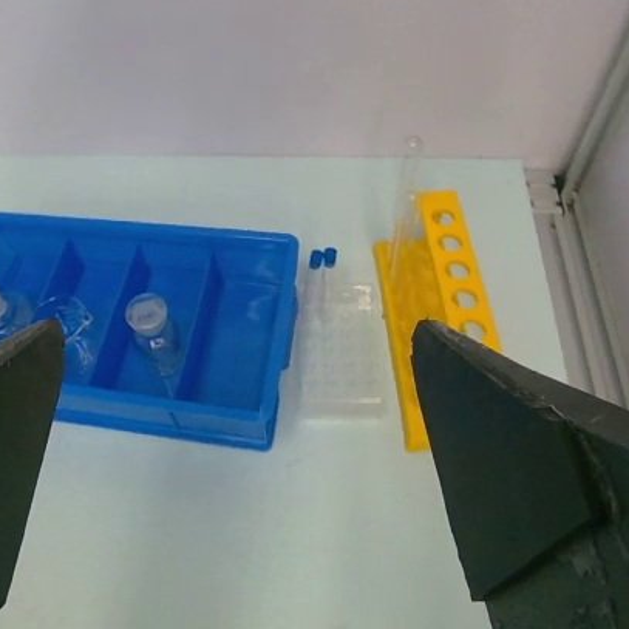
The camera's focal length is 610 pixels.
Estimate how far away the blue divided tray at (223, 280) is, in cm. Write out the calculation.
Actual size ≈ 20.4 cm
Edges: (89, 422), (117, 223)
Size in pixels = sqrt((117 - 89)^2 + (422 - 223)^2) = 201 px
Distance from the camera = focal length * actual size / size in pixels = 610 * 20.4 / 201 = 61.9 cm
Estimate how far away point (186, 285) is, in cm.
67.3
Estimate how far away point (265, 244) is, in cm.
60.6
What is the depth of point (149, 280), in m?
0.677
